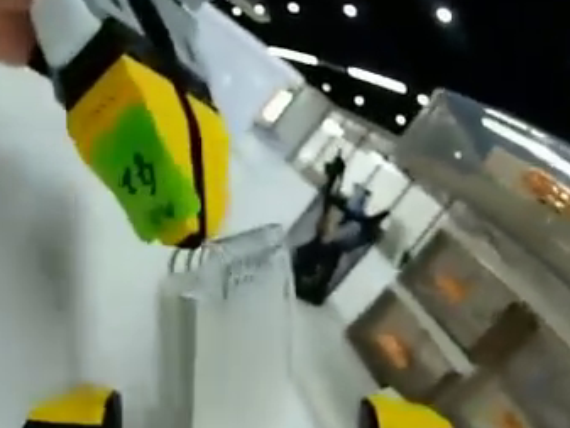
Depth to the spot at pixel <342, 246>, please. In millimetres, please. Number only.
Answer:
355
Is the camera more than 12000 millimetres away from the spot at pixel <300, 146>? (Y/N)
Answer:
N
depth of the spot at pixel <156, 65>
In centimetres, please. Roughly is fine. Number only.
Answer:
9
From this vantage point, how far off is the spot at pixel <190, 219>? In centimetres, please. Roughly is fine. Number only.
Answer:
8
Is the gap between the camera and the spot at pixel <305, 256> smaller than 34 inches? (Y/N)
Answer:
Y
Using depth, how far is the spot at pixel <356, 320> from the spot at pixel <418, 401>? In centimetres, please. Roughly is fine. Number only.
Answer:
10
